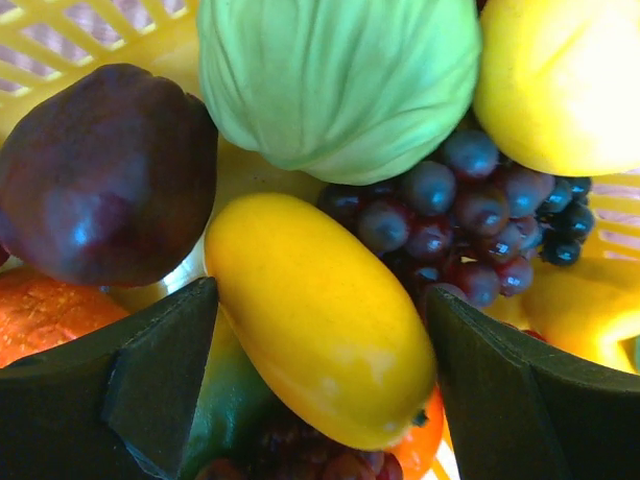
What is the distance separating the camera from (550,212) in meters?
0.20

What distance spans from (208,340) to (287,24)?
0.10 metres

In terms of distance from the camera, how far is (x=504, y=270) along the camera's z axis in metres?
0.17

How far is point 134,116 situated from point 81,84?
0.02 meters

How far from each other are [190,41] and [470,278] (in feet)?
0.50

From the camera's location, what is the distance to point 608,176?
0.666ft

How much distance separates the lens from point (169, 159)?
139mm

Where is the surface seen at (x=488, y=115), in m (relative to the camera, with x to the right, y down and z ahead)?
(0.059, -0.044, 0.143)

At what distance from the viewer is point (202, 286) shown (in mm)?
133

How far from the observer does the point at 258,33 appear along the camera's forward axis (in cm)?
11.0

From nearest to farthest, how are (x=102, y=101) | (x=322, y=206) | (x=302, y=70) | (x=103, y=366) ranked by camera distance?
1. (x=103, y=366)
2. (x=302, y=70)
3. (x=102, y=101)
4. (x=322, y=206)

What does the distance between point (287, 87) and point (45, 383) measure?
9.1cm

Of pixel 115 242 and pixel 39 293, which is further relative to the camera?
pixel 39 293

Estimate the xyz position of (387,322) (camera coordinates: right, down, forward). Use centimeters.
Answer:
(2.0, 2.4, 11.8)

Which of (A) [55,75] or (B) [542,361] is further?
(A) [55,75]

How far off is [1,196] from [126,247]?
42mm

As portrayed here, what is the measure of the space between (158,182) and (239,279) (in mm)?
42

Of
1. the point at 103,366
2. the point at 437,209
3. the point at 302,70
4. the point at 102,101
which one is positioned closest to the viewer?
the point at 103,366

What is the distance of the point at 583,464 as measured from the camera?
0.199 feet

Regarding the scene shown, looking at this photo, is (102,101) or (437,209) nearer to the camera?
(102,101)

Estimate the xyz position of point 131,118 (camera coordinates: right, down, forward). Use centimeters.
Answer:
(-6.1, -4.0, 13.2)

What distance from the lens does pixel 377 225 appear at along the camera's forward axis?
0.505ft

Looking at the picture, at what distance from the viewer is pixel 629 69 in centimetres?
11.3
